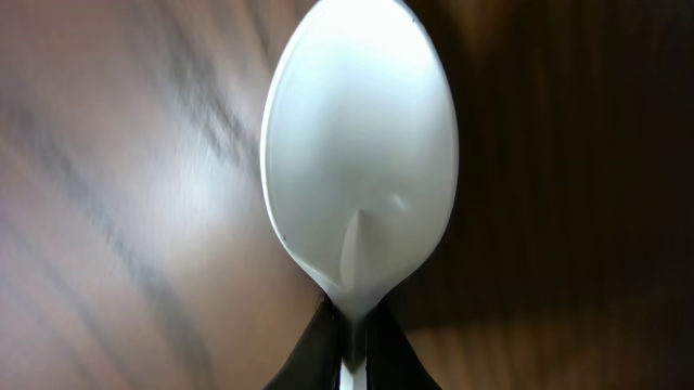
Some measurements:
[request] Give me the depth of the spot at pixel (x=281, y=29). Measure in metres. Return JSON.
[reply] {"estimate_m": 0.066}
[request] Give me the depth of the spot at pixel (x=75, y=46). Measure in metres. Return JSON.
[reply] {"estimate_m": 0.070}
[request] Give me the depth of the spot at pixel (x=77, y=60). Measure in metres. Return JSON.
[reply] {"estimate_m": 0.071}
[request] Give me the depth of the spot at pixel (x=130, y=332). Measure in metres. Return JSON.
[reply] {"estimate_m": 0.101}
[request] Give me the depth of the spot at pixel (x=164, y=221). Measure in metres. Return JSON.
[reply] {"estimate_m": 0.086}
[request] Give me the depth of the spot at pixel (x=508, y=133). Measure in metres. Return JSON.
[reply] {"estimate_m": 0.076}
